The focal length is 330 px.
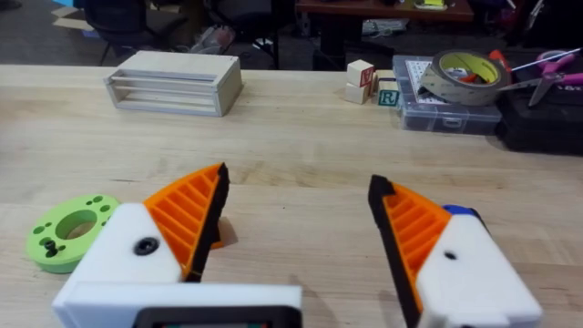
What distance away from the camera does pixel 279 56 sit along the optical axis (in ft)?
9.345

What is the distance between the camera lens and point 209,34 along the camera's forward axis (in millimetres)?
2841

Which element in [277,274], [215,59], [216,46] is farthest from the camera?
[216,46]

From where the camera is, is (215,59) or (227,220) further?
(215,59)

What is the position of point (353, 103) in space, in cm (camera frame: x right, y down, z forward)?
(9.5, -9.1, 54.6)

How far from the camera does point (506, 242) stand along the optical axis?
13.24 inches

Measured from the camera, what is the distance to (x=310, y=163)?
43.2 centimetres

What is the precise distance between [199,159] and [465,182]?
1.096ft

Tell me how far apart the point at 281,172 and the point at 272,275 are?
0.142 metres

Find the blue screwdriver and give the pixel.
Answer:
(461, 211)

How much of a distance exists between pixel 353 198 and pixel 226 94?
0.268 metres

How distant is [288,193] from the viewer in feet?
1.284

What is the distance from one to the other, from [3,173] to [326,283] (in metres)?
0.427

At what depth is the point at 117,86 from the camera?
0.524m

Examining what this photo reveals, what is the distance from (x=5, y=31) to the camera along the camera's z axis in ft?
11.217

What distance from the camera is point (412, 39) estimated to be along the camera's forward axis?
3057 millimetres

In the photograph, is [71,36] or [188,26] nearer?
[188,26]

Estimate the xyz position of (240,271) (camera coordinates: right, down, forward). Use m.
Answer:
(-0.051, 0.106, 0.313)
